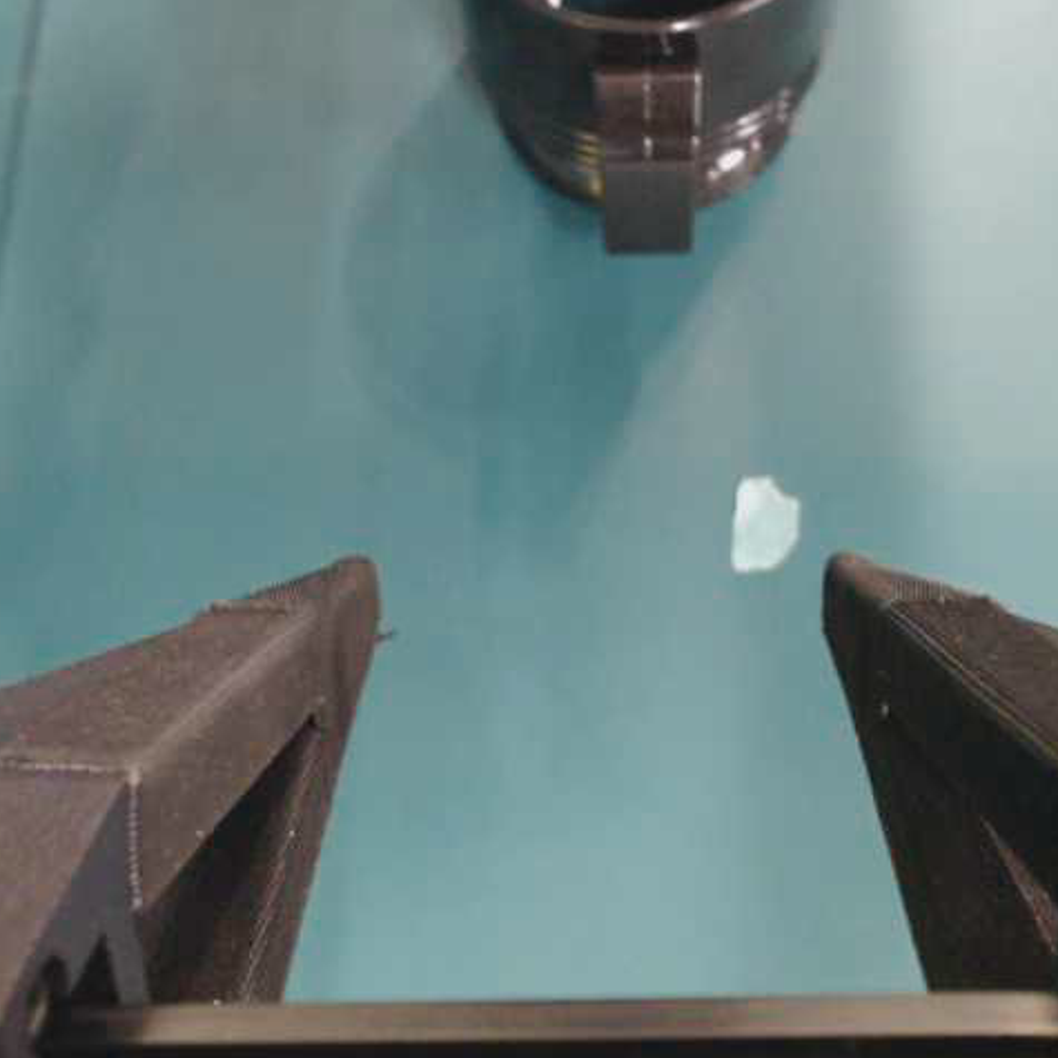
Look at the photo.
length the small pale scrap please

18 mm

